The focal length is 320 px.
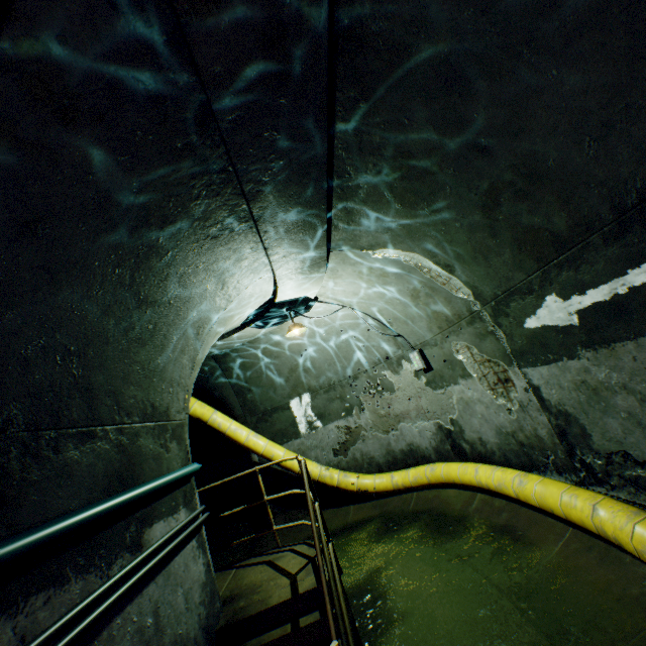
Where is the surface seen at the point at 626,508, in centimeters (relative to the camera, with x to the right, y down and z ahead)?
(291, 177, 309)

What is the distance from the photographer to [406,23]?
2.02 m

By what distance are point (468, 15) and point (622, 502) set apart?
443 centimetres

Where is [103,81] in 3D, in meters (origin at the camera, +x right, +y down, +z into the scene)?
(-1.17, -1.29, 1.73)

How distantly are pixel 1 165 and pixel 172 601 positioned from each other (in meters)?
3.59

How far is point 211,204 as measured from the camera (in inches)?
117

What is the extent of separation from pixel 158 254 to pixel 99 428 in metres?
1.53

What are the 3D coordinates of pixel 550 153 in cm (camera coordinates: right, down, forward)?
(174, -129, 246)

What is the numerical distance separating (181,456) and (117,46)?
12.7 ft

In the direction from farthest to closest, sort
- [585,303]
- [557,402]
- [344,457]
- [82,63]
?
[344,457] → [557,402] → [585,303] → [82,63]

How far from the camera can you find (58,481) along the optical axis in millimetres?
2160

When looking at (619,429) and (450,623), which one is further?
(450,623)

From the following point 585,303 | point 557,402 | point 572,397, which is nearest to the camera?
point 585,303

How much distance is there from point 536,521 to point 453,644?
1.96 meters

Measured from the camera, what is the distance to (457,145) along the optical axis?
278 centimetres

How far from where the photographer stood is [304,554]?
4.48 meters

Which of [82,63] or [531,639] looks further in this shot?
[531,639]

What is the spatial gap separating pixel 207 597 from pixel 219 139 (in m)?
4.55

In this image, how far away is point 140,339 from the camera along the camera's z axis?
3135 millimetres

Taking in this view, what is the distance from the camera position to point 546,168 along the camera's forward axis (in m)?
2.56

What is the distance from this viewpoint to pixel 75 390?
241 cm

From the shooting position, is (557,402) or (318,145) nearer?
(318,145)

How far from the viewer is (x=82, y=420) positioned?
2.47m
